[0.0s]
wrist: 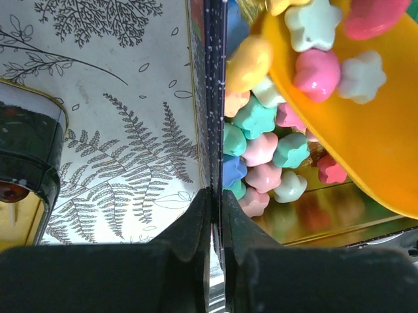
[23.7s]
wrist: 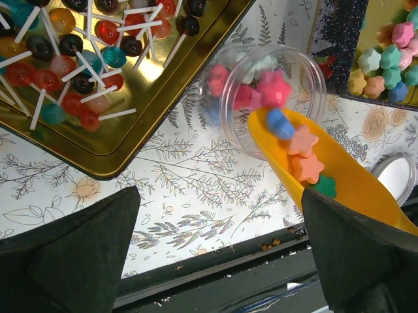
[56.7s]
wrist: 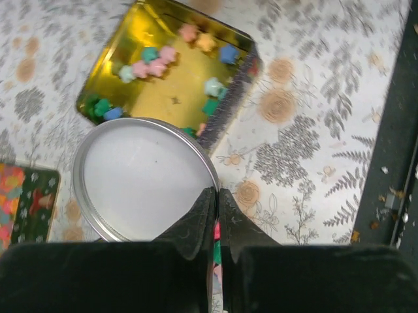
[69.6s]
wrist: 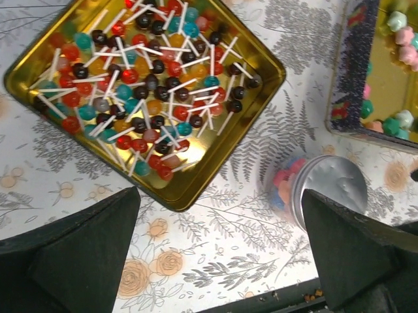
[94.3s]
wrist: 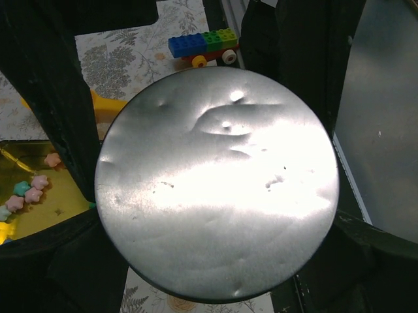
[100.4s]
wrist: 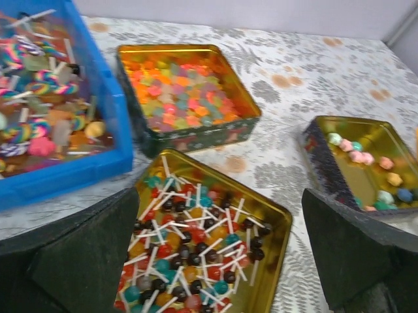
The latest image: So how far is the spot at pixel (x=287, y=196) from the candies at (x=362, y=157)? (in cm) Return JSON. {"estimate_cm": 17.5}
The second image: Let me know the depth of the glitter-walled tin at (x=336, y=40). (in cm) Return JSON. {"estimate_cm": 23.1}
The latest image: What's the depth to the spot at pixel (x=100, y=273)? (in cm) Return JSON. {"estimate_cm": 10.7}
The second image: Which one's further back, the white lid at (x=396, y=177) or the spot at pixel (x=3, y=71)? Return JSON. {"estimate": "white lid at (x=396, y=177)"}
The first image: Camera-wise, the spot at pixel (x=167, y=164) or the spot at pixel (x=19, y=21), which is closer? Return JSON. {"estimate": "spot at pixel (x=19, y=21)"}
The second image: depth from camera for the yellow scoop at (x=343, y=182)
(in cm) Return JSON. {"estimate_cm": 20.0}
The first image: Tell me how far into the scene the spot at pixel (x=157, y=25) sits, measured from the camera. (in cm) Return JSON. {"estimate_cm": 12.1}
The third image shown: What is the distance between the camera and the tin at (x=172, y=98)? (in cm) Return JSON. {"estimate_cm": 36.2}
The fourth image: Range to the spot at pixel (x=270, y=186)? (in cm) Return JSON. {"estimate_cm": 32.1}
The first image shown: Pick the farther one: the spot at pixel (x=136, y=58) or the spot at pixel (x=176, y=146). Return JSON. {"estimate": "spot at pixel (x=176, y=146)"}
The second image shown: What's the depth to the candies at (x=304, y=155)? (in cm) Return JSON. {"estimate_cm": 19.8}
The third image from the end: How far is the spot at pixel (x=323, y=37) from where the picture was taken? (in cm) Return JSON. {"estimate_cm": 33.3}
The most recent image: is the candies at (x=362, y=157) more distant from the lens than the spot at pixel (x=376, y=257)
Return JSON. {"estimate": true}
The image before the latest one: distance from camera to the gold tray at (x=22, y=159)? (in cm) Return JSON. {"estimate_cm": 45.5}
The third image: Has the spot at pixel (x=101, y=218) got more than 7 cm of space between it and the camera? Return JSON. {"estimate": true}
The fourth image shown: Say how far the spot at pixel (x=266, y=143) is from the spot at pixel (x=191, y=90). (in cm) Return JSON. {"estimate_cm": 10.3}
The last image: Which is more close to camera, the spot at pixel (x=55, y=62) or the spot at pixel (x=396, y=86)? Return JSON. {"estimate": "spot at pixel (x=55, y=62)"}
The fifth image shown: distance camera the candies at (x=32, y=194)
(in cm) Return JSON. {"estimate_cm": 42.3}
